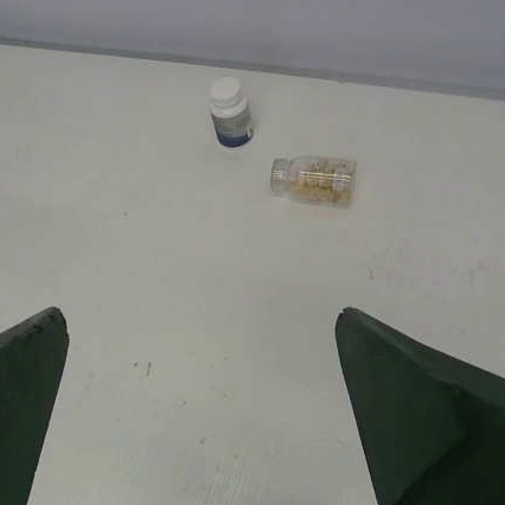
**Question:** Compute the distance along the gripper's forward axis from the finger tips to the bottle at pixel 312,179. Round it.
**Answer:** 33 centimetres ahead.

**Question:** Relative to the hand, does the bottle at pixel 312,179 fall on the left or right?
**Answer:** Right, no doubt.

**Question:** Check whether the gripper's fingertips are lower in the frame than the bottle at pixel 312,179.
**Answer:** Yes.

